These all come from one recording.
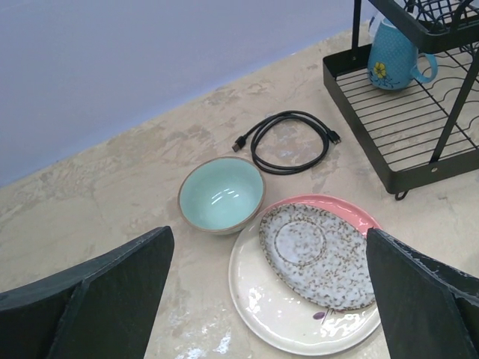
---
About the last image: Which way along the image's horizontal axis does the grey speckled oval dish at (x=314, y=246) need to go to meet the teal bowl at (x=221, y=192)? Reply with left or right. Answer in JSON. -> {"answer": "left"}
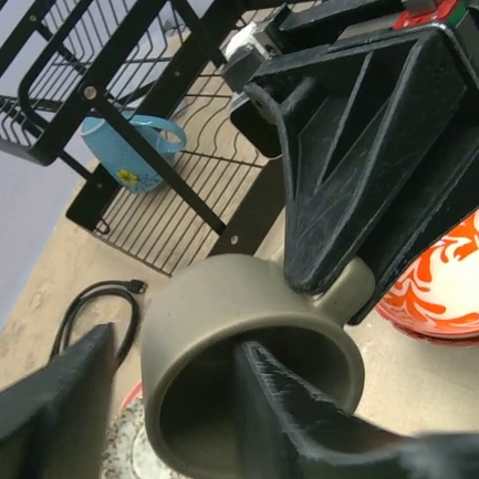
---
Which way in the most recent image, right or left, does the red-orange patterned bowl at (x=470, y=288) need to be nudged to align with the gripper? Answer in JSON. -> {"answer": "left"}
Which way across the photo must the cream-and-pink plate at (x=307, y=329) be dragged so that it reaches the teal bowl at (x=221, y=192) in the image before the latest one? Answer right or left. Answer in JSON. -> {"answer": "left"}
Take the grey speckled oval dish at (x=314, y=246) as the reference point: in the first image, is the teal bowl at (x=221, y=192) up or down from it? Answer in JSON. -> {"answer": "up"}
